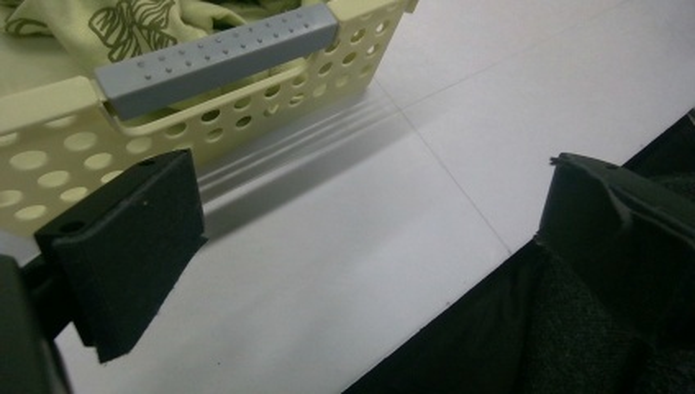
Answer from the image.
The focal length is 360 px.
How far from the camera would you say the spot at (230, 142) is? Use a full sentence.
From the lens, the spot at (230, 142) is about 17.7 centimetres away.
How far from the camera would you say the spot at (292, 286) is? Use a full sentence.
From the lens, the spot at (292, 286) is about 16.6 centimetres away.
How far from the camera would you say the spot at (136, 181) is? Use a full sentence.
From the lens, the spot at (136, 181) is about 7.0 centimetres away.
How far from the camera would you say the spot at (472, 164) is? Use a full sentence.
From the lens, the spot at (472, 164) is about 21.7 centimetres away.
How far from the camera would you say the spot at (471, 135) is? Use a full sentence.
From the lens, the spot at (471, 135) is about 22.7 centimetres away.
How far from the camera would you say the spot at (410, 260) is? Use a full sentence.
From the lens, the spot at (410, 260) is about 18.4 centimetres away.
